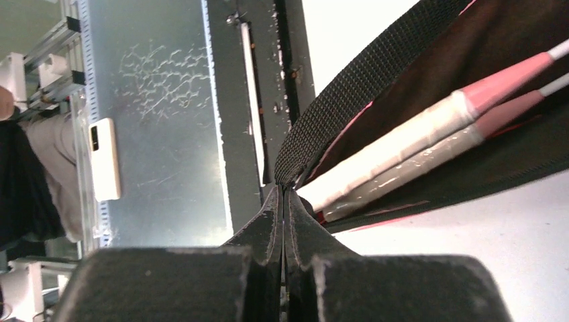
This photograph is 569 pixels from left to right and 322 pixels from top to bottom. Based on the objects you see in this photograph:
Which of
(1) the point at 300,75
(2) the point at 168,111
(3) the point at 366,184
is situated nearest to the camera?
(3) the point at 366,184

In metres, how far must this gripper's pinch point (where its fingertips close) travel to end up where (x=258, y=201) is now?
0.260

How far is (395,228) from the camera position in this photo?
0.316 meters

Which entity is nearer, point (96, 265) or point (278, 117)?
point (96, 265)

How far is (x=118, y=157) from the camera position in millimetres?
583

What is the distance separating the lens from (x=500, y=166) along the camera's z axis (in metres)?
0.215

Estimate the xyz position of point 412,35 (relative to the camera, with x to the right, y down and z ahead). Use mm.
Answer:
(50, -50, 114)

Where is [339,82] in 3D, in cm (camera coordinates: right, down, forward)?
(2.2, -3.3, 12.4)

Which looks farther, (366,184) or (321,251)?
(366,184)

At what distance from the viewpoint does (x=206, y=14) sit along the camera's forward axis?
1.472ft

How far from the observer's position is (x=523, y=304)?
261 mm

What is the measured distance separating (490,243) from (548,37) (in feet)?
0.593

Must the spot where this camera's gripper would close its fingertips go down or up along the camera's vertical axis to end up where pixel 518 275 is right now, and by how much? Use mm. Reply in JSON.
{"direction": "down", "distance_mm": 88}

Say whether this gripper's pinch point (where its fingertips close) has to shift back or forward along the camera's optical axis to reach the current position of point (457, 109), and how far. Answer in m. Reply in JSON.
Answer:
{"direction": "forward", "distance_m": 0.051}

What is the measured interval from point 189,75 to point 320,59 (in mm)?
230

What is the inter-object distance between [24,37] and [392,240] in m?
1.019

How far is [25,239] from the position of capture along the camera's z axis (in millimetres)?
801

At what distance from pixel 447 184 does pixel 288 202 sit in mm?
161

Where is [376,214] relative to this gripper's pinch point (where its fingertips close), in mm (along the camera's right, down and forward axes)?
(67, 22, 62)

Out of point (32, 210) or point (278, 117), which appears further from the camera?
point (32, 210)

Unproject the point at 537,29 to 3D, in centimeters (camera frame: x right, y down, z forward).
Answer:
(19.2, -10.1, 22.0)

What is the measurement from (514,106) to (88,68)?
30.01 inches

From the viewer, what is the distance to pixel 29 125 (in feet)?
2.664

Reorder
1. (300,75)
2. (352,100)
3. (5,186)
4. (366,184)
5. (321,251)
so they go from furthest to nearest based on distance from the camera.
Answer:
(5,186) → (300,75) → (366,184) → (352,100) → (321,251)

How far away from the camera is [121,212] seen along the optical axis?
58.1 centimetres

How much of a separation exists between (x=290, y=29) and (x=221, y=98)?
140mm

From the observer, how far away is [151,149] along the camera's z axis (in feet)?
1.725
